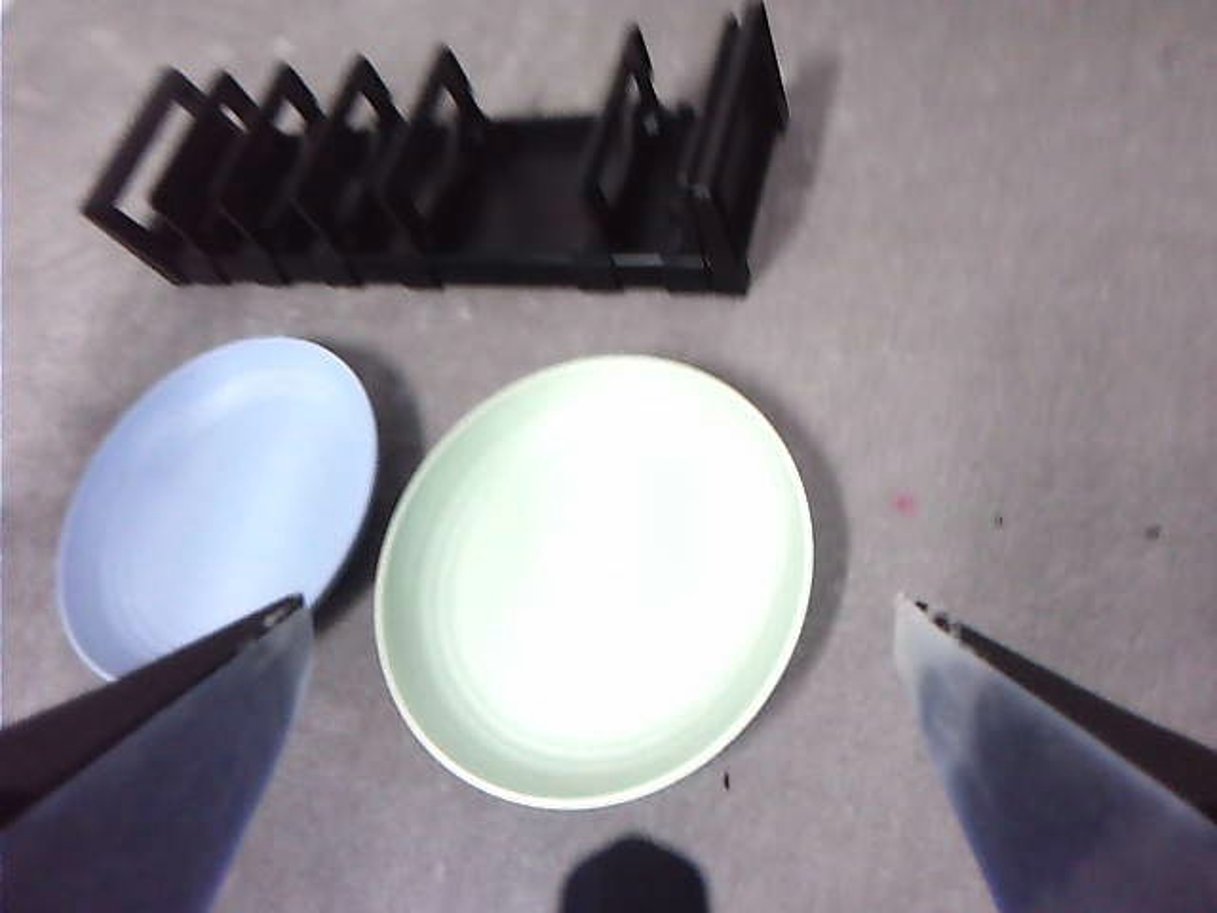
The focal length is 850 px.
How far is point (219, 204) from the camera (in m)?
0.491
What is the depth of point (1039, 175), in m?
0.396
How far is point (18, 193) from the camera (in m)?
0.699
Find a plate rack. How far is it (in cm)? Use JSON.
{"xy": [440, 172], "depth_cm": 51.0}
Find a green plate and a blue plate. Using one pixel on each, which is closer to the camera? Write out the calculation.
Green plate: at (594, 573), depth ~ 38.8 cm
Blue plate: at (215, 491), depth ~ 48.6 cm
Comparison: 38.8 < 48.6
Answer: green plate
